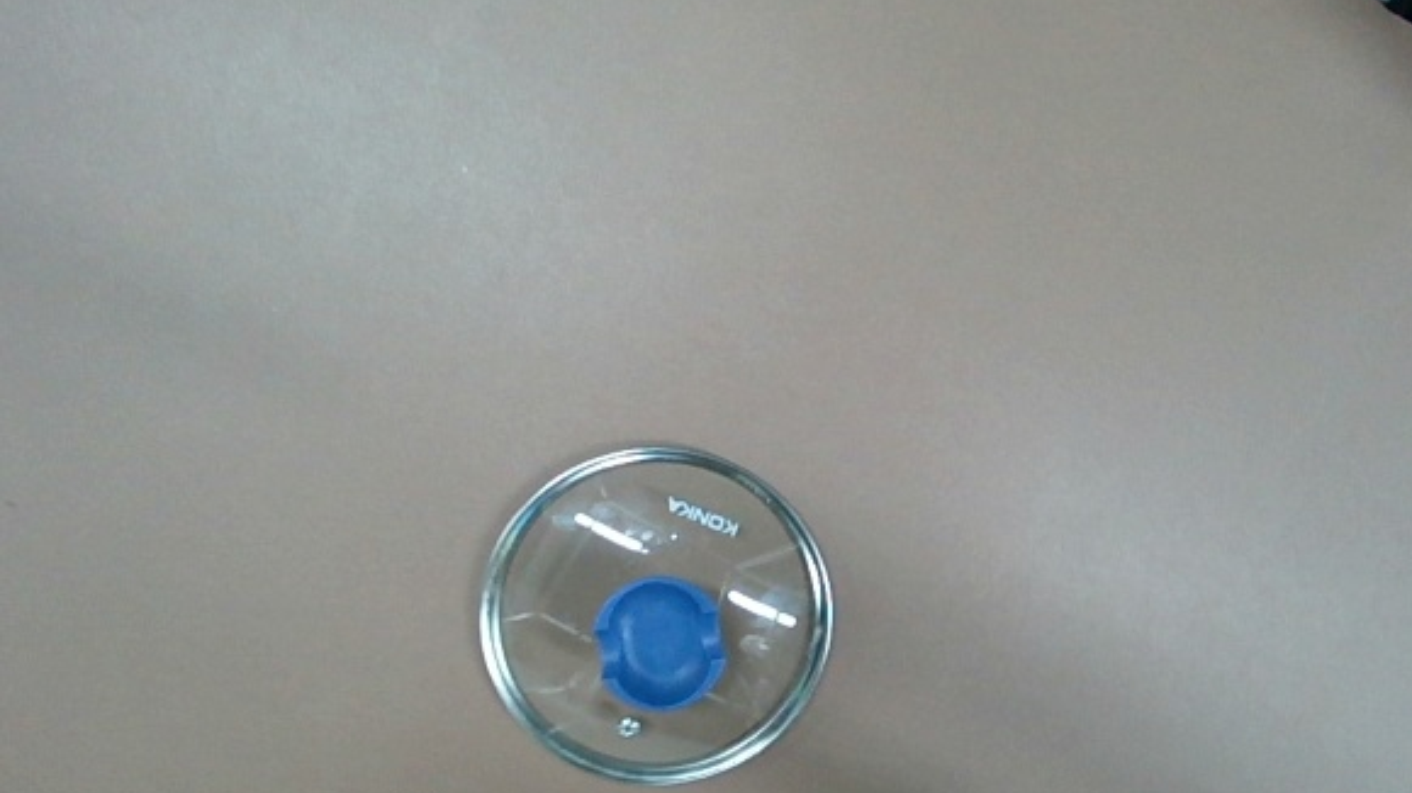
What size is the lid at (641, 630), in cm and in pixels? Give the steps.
True size ≈ 17.2 cm
Endpoints: (535, 737), (778, 494)
Apparent size = sqrt((778 - 535)^2 + (737 - 494)^2) = 344 px
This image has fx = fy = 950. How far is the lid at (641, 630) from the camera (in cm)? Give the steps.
Depth = focal length * true size / apparent size = 950 * 17.2 / 344 = 47.5 cm
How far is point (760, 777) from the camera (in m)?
0.494
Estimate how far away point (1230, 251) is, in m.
0.489
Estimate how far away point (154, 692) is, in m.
0.445
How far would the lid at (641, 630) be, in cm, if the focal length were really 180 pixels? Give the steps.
Depth = focal length * true size / apparent size = 180 * 17.2 / 344 = 9.0 cm
